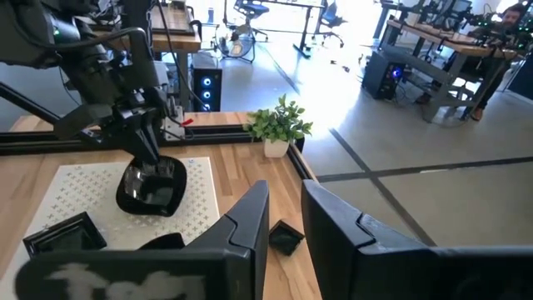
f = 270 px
gripper tip distance to the black plate at [72, 234] (inches): 13
